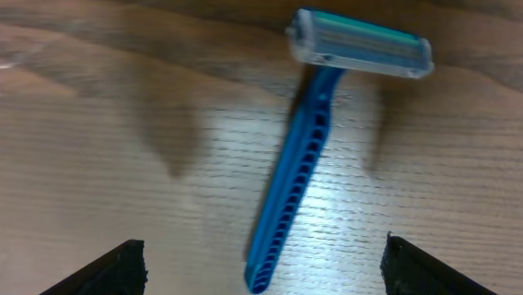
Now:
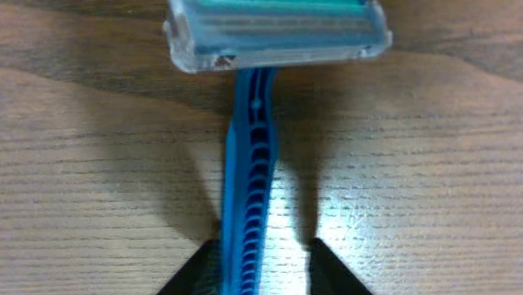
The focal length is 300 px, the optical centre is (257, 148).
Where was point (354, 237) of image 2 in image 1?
[382, 213]
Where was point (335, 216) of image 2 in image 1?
[368, 193]
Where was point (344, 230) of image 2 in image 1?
[374, 206]
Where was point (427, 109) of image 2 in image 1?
[452, 111]
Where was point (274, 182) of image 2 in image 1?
[323, 160]
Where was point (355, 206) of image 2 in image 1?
[386, 187]
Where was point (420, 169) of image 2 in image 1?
[442, 160]
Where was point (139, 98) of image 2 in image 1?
[230, 83]
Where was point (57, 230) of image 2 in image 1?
[144, 182]
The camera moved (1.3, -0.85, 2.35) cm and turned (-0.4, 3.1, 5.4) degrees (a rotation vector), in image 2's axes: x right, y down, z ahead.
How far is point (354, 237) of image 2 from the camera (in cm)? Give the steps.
Same point in image 1: (382, 213)
Lens distortion: small
Without the rotation = (382, 213) rotated by (0.4, -3.1, -5.4) degrees = (369, 198)
Shift in y = 198 - 237 = -39 px
Pixels from centre = 198 - 148 = 50 px
Depth = (focal length · move down - pixels from centre · move ahead) / shift = (300 · (-0.85) - 50 · 2.35) / (-39) = (-255 - 117.5) / (-39) = -372.5 / (-39) = 9.6 cm
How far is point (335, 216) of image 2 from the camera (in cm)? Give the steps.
Same point in image 1: (368, 193)
Lens distortion: small
Without the rotation = (368, 193) rotated by (0.4, -3.1, -5.4) degrees = (353, 180)
Shift in y = 180 - 216 = -36 px
Pixels from centre = 180 - 148 = 32 px
Depth = (focal length · move down - pixels from centre · move ahead) / shift = (300 · (-0.85) - 32 · 2.35) / (-36) = (-255 - 75.2) / (-36) = -330.2 / (-36) = 9.2 cm
